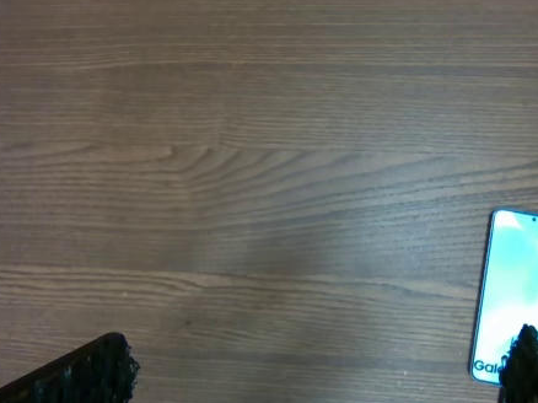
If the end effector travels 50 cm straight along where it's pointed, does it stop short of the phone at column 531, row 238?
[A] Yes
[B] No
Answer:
B
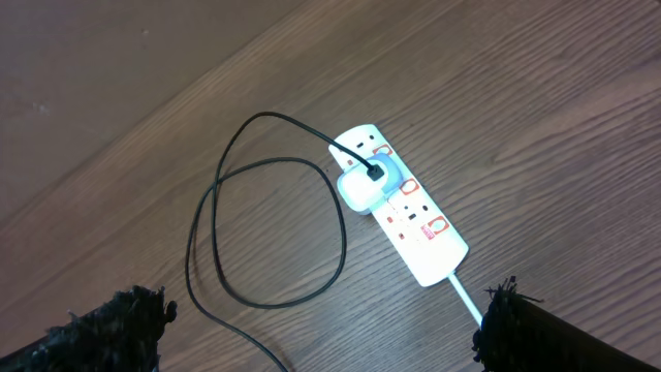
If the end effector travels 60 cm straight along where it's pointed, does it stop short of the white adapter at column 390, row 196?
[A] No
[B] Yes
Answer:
A
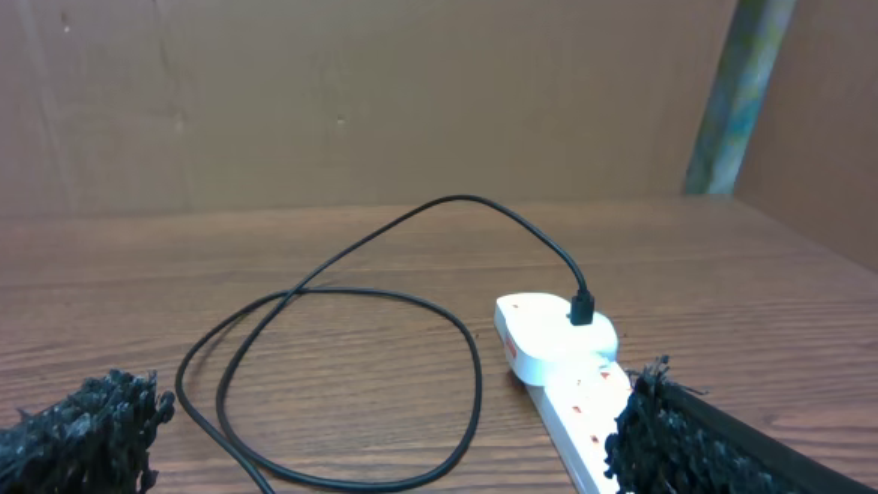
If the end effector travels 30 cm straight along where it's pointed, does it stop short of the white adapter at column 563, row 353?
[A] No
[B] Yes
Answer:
A
